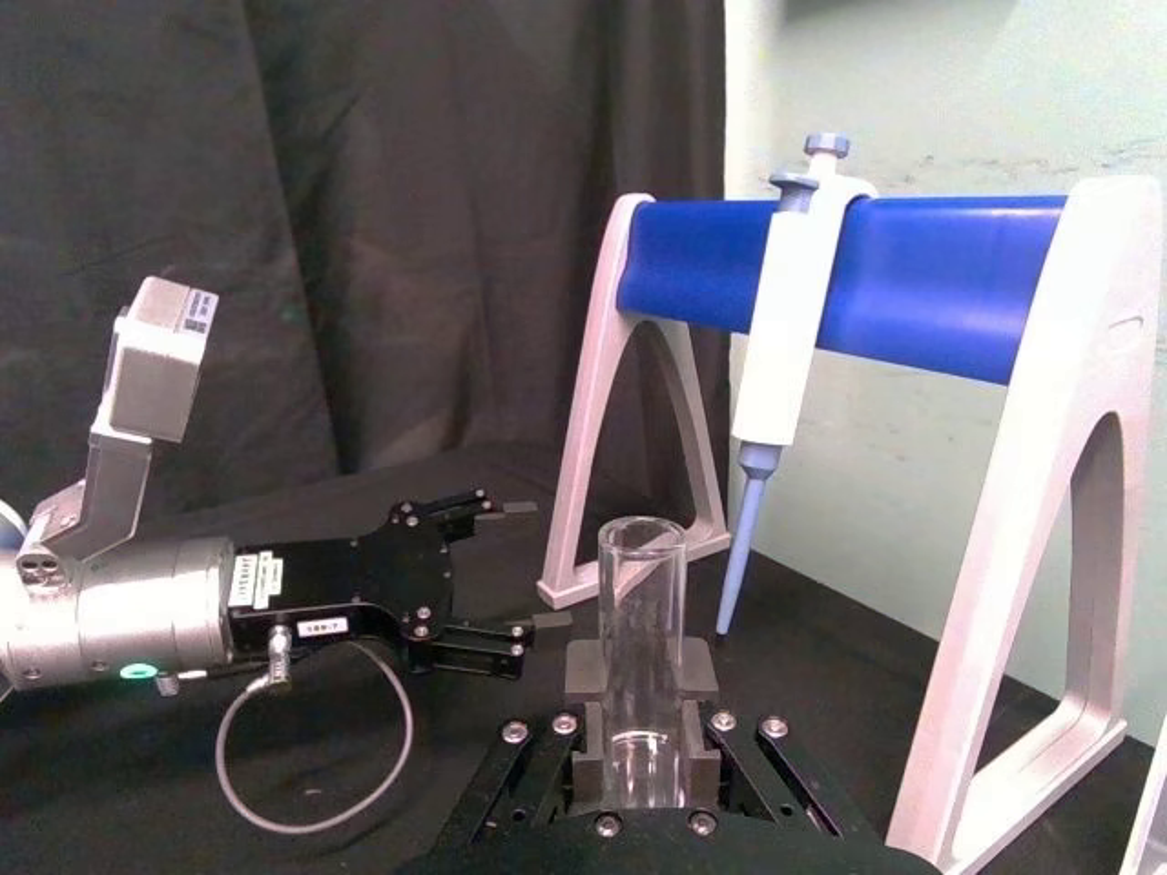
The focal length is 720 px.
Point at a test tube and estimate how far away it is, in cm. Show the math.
Location: (626, 591)
Endpoints: (604, 661), (679, 661)
Size in the image = 679 − 604 = 75 px
Physical size ≈ 1.5 cm
Depth = focal length × physical size ÷ size in the image = 720 × 1.5 ÷ 75 = 14.4 cm
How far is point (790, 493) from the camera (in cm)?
90.3
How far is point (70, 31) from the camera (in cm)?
53.1
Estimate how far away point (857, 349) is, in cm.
31.5
